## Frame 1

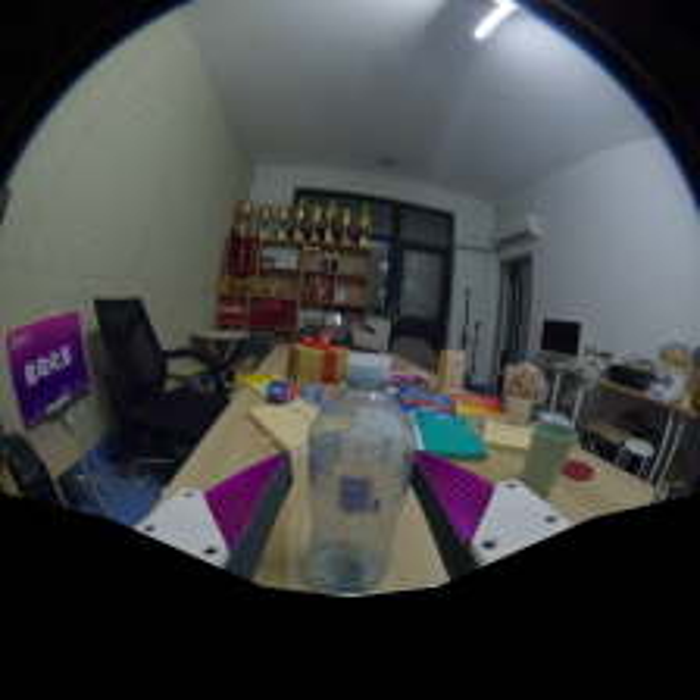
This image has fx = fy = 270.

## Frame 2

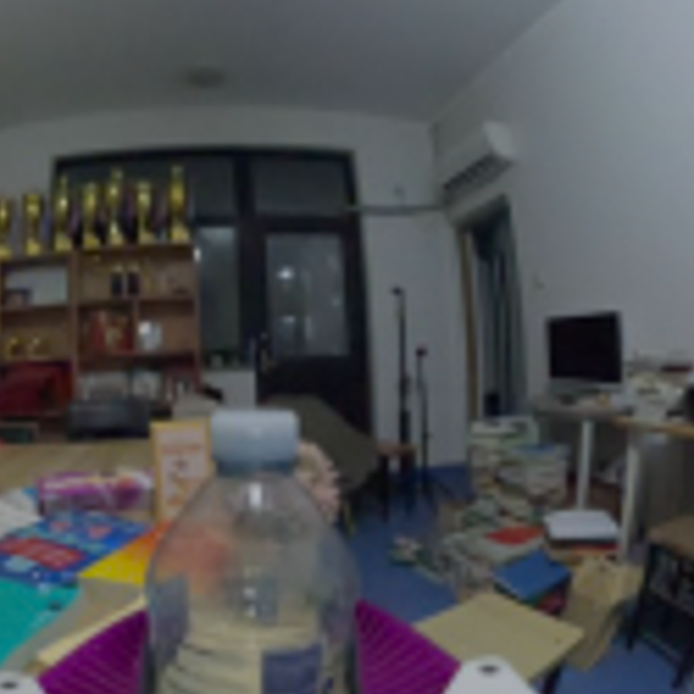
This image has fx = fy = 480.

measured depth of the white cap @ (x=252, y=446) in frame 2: 0.110 m.
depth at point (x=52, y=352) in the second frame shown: 2.911 m.
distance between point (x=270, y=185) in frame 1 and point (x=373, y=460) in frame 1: 4.070 m.
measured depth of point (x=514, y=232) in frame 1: 3.015 m.
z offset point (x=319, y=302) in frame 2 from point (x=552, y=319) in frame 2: 1.026 m.
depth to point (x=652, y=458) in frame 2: 1.937 m.
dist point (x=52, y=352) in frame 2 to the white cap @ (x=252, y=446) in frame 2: 3.433 m.
